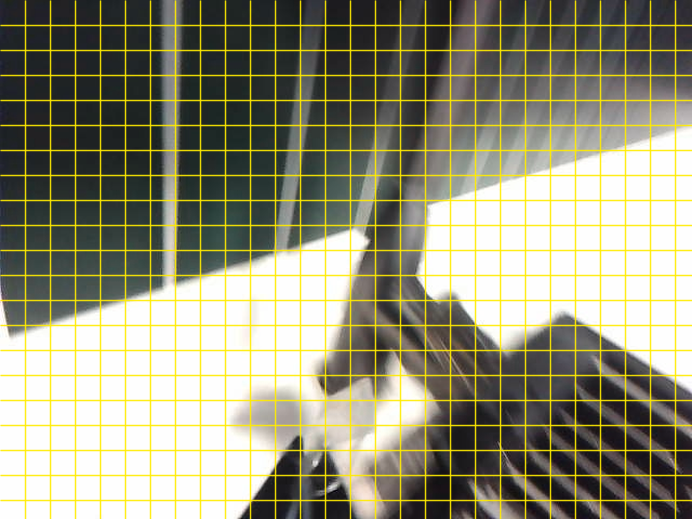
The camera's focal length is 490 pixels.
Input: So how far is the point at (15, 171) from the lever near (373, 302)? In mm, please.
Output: Looks like 171 millimetres.
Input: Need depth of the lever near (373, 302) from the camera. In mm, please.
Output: Close to 269 millimetres.
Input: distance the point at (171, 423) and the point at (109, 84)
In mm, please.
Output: Straight line: 173 millimetres.
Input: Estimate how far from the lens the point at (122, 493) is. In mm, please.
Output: 232 millimetres.
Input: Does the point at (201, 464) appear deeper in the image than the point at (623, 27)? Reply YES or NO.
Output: NO
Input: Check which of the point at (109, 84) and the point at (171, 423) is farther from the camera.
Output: The point at (171, 423) is deeper.
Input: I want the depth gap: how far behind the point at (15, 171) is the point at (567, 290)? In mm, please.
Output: By about 315 millimetres.
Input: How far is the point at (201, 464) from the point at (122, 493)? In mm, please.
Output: Straight line: 38 millimetres.
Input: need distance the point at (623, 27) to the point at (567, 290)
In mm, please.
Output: I'd say 301 millimetres.
